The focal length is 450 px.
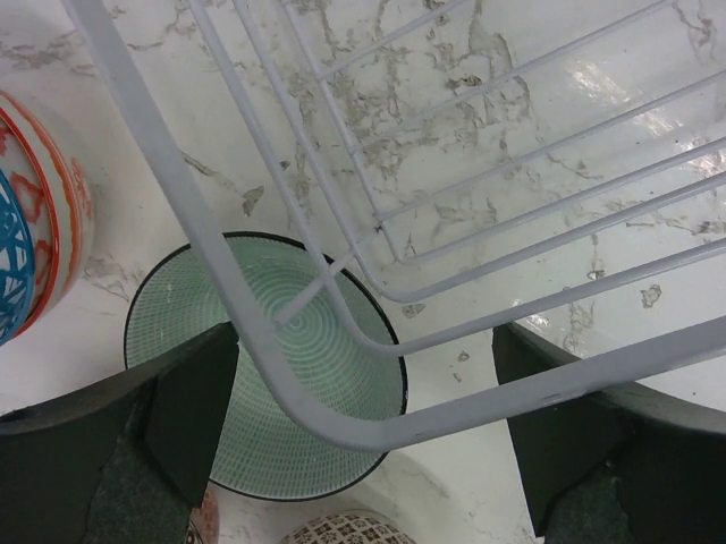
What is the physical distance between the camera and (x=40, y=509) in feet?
0.206

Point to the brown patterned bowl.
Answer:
(346, 529)

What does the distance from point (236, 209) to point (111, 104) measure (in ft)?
0.248

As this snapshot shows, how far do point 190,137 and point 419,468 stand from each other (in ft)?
0.665

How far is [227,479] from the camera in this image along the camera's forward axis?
191 mm

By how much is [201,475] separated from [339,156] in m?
0.136

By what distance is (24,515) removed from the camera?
6.1 cm

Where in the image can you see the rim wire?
(454, 414)

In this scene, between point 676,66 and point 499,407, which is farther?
point 676,66

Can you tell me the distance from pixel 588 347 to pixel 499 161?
95 millimetres

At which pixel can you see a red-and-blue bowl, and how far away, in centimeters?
(34, 227), 15.2 centimeters

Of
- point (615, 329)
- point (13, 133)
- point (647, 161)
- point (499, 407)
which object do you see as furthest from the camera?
point (615, 329)

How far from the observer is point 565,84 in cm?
17.5

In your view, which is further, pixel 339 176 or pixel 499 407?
pixel 339 176

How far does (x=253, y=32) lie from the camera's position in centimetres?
18.7

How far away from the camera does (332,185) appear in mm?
201

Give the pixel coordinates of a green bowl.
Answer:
[261,385]

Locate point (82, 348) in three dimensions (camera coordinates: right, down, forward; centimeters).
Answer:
(-16.3, 4.3, 25.0)

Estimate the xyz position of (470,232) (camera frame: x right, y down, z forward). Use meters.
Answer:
(0.045, -0.018, 0.198)

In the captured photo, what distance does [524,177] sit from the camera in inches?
7.37

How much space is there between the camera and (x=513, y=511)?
235 millimetres
